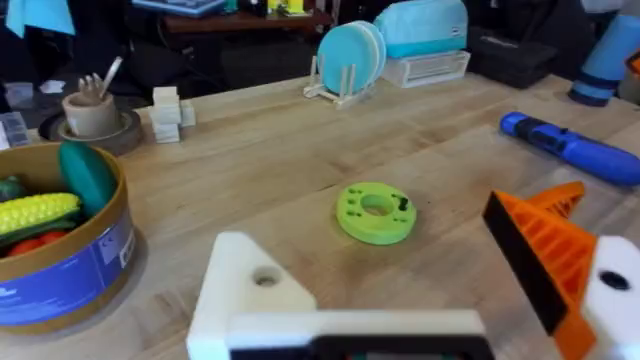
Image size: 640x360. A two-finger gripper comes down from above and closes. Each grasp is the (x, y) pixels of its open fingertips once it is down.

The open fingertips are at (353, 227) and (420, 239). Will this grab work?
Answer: No

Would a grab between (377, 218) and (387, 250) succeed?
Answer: Yes

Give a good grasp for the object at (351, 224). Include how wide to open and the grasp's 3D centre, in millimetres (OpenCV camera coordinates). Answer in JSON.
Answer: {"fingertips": [[371, 211], [403, 258]], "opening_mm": 73, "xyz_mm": [77, 55, 402]}

